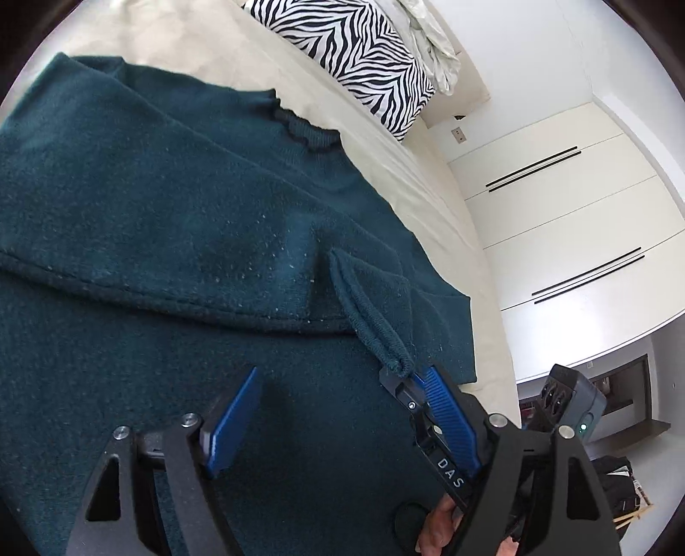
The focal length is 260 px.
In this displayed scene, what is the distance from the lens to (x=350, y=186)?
27.4 cm

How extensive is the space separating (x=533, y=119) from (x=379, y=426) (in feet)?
8.150

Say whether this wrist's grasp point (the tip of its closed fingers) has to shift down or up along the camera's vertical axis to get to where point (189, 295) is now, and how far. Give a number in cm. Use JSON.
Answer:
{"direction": "up", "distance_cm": 3.4}

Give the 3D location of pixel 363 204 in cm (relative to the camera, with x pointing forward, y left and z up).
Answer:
(28.2, -2.4, 10.1)

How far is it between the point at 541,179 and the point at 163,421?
2.183m

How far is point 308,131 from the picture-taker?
23.9cm

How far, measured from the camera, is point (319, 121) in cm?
28.2

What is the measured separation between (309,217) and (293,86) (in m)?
0.248

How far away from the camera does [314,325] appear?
0.164 m

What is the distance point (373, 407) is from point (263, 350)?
0.332 feet

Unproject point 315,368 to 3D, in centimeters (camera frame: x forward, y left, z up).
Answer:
(15.8, 1.6, -4.7)

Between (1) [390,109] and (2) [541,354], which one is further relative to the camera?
(2) [541,354]

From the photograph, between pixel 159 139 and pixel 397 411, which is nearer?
pixel 159 139

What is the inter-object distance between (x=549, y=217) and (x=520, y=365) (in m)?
1.017

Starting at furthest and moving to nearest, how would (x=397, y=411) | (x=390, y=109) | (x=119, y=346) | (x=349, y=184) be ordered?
(x=390, y=109) → (x=349, y=184) → (x=397, y=411) → (x=119, y=346)

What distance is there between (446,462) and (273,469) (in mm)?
88

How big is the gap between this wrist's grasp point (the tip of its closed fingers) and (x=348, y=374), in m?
0.053

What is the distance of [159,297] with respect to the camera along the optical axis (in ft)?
0.323

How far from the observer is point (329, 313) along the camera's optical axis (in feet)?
0.581

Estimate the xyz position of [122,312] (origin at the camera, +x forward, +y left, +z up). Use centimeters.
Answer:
(8.2, 9.4, -0.8)

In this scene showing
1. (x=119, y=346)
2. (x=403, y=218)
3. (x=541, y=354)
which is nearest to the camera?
(x=119, y=346)

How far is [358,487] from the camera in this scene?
0.476 feet

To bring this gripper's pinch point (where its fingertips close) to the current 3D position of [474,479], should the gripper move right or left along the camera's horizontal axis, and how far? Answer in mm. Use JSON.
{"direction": "right", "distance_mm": 37}

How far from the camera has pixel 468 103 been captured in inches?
53.19

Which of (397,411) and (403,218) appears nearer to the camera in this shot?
(397,411)

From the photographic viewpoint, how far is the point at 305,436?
134mm

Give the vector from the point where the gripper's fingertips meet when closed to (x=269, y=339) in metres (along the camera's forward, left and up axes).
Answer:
(0.009, 0.040, 0.009)
